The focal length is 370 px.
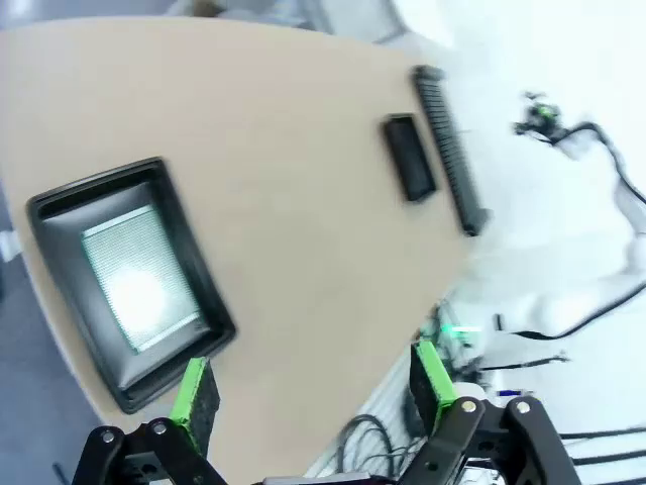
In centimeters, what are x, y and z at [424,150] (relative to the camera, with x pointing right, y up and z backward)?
(22.8, 21.6, -77.1)

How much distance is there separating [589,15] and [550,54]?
0.35m

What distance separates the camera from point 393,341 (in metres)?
0.59

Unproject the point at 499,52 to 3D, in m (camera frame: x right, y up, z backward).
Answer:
(0.984, 1.082, -1.653)

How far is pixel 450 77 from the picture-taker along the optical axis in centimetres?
188.4

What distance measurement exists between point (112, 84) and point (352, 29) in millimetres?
2338

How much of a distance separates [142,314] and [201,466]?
0.849 ft

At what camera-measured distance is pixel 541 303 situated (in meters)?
0.92

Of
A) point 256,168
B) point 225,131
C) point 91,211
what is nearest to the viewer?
point 91,211

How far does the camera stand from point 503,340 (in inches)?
81.76

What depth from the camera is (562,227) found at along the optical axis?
5.744 feet

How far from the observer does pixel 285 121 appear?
48.9cm

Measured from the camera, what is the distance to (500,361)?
2.13 meters

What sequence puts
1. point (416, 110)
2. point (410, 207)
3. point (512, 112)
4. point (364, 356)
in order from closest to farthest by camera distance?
point (364, 356), point (410, 207), point (416, 110), point (512, 112)

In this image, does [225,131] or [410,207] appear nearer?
[225,131]

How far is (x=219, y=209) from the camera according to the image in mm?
387

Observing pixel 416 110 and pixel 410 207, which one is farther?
pixel 416 110

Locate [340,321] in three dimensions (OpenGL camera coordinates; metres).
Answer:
(0.026, -0.105, -0.505)

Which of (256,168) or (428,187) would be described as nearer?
(256,168)

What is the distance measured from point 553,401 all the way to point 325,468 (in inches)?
90.34

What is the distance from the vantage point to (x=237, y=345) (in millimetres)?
373

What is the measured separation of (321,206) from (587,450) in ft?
9.87

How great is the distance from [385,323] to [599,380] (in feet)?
7.43
